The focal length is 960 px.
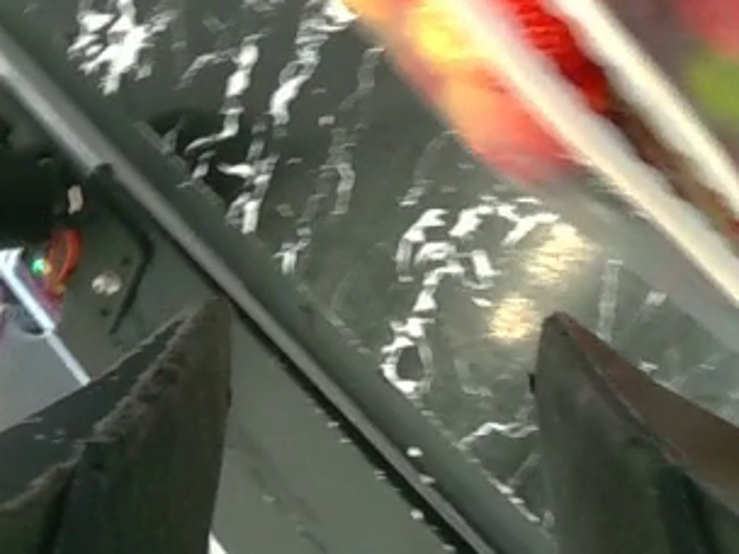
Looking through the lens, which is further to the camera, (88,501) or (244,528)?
(244,528)

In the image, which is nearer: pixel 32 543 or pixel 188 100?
pixel 32 543

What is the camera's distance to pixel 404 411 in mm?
465

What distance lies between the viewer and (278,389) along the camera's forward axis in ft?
1.673

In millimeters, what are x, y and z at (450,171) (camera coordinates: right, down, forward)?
(37, -48, 427)

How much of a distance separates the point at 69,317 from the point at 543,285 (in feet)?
1.112

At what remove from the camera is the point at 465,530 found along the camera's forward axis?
456mm

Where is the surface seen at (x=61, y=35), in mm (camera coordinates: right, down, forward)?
(-194, -153, 593)

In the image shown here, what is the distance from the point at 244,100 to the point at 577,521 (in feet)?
1.366

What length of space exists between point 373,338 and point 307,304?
4.6 centimetres

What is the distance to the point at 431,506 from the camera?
0.466 meters

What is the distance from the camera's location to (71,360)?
2.050ft

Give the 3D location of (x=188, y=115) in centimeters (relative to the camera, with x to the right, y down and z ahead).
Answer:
(-10.1, -9.1, 53.0)

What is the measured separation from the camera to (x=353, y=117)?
18.01 inches

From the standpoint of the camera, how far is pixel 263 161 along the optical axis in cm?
49.9

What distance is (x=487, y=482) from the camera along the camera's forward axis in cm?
44.1

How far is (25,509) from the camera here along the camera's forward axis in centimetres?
7.6

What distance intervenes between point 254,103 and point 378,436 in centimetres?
18.3

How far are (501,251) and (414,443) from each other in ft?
0.359

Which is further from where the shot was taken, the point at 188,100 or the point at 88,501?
the point at 188,100

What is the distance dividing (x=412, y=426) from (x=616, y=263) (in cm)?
13.6
